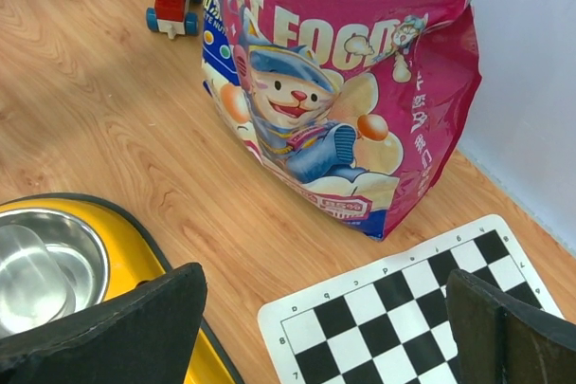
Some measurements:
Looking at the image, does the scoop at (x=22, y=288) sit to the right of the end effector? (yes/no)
No.
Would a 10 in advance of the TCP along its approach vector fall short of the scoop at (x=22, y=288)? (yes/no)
No.
